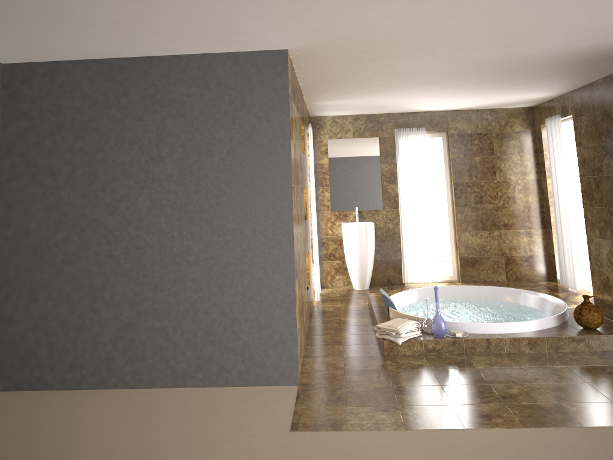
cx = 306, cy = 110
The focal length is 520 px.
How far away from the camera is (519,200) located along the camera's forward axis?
7530 mm

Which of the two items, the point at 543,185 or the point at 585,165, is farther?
the point at 543,185

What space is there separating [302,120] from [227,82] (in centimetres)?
169

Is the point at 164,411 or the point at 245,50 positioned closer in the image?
the point at 164,411

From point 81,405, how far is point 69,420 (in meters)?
0.23

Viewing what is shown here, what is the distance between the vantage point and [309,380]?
381cm

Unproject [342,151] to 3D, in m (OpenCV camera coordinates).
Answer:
(0.54, 0.61, 7.77)

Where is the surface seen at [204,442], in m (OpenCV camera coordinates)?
(-0.58, 1.87, 2.92)

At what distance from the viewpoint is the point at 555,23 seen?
3695 mm

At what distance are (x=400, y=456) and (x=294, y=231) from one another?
1.63 metres

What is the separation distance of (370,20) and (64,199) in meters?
2.71

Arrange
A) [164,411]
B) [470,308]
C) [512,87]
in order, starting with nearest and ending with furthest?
[164,411] → [470,308] → [512,87]

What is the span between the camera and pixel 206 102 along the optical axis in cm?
408

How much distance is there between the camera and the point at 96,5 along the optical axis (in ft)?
9.95

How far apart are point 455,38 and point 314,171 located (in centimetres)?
416

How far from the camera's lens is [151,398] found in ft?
11.8

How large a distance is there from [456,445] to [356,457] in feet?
1.81

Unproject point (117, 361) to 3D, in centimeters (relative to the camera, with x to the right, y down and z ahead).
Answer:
(-140, 185, 382)

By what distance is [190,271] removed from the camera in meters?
3.89

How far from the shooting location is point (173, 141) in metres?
4.05

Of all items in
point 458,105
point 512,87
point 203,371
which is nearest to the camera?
point 203,371

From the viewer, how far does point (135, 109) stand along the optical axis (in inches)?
161
